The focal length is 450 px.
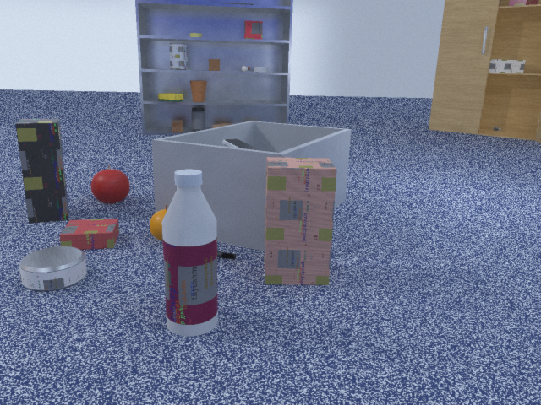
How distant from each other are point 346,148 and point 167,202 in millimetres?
426

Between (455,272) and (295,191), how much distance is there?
0.301m

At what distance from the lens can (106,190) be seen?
3.161ft

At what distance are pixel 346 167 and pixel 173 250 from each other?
0.635 m

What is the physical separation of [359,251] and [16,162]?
1.137 meters

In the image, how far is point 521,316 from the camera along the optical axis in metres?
0.582

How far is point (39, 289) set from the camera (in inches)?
23.90

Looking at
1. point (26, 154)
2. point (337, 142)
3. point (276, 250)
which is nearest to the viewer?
point (276, 250)

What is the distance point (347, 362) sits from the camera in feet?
1.580

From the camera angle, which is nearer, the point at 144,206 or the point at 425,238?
the point at 425,238

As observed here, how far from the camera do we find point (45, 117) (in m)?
2.518

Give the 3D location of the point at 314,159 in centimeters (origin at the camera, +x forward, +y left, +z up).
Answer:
(65.7, -6.5, 6.2)

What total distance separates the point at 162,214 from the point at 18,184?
58.7cm

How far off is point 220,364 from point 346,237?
0.429 m

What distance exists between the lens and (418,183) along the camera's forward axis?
1.263m

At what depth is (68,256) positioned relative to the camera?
0.639 meters

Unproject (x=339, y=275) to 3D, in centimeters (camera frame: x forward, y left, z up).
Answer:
(68.5, -10.5, -11.1)

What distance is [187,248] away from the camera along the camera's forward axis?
489 mm

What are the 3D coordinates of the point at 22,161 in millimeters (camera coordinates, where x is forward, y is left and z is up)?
(833, 459, 76)

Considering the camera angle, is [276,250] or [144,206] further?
[144,206]

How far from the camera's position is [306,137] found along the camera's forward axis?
3.523 ft

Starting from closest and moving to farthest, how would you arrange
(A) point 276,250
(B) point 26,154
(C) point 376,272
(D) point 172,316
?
1. (D) point 172,316
2. (A) point 276,250
3. (C) point 376,272
4. (B) point 26,154

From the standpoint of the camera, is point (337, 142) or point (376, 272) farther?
point (337, 142)
